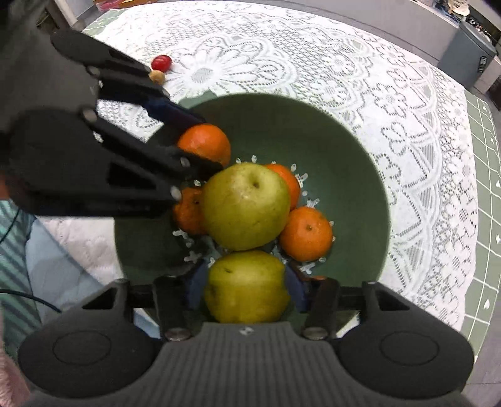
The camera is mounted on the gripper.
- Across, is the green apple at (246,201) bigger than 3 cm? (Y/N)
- Y
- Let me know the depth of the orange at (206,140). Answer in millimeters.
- About 168 mm.
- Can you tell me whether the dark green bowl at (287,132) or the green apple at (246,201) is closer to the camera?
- The green apple is closer to the camera.
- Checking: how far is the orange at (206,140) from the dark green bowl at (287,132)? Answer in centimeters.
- Around 7.5 cm.
